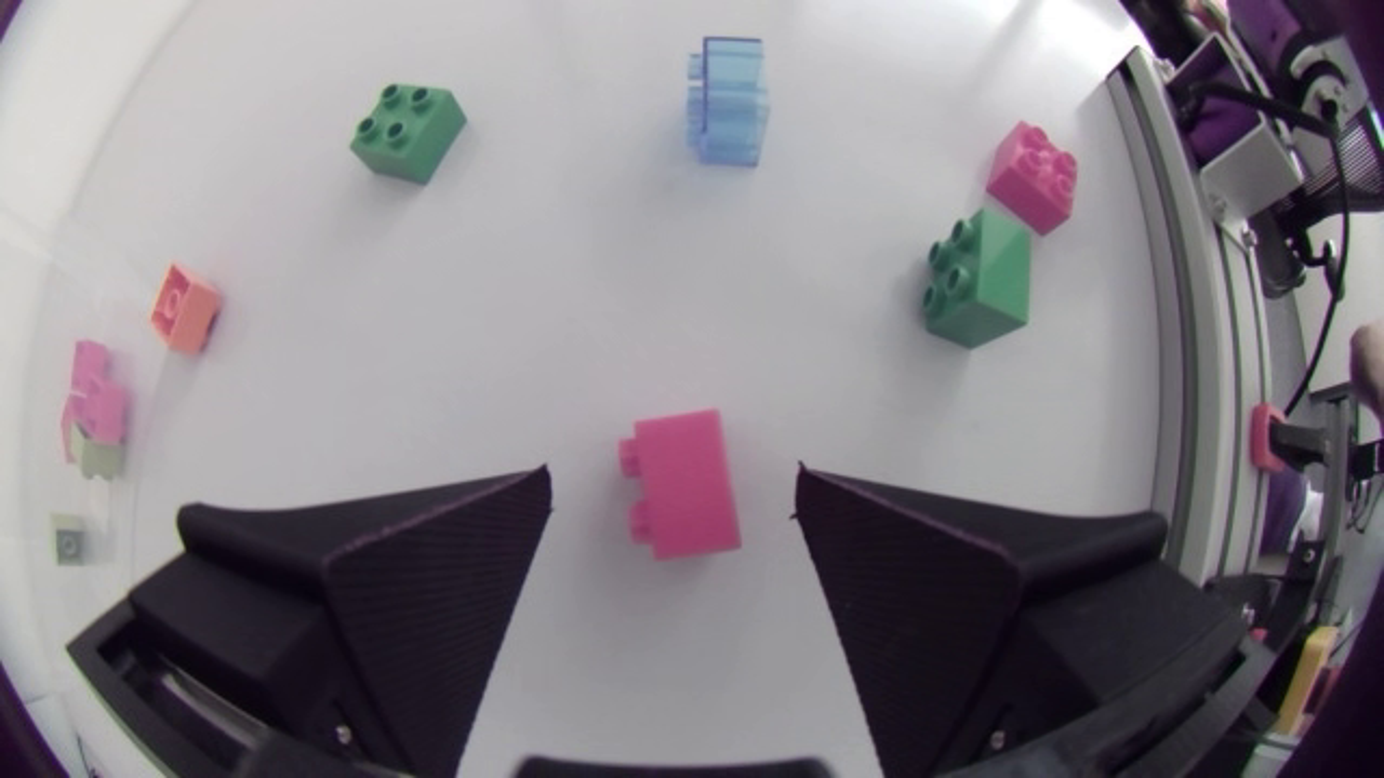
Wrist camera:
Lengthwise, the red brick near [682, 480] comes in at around 3.1 cm.
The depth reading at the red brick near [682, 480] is 10.3 cm.
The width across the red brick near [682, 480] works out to 2.0 cm.
